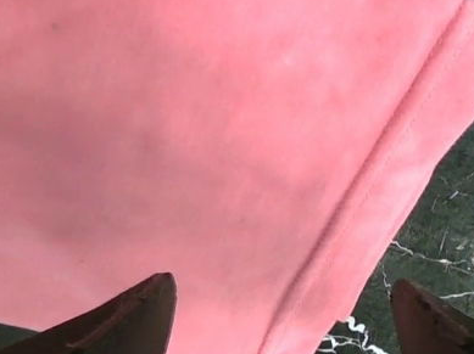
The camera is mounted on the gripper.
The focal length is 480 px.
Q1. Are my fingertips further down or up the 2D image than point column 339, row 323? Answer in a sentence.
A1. In the 2D image, the fingertips appear further up.

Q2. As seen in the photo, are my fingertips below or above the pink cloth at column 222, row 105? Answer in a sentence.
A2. In the photo, the fingertips are below the pink cloth at column 222, row 105.

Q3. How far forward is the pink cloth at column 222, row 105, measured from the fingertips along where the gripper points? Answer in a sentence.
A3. In the pointing direction, the distance still to close between the jaws and the pink cloth at column 222, row 105 is 5.0 cm.

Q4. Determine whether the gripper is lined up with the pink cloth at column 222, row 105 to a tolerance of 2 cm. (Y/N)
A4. N

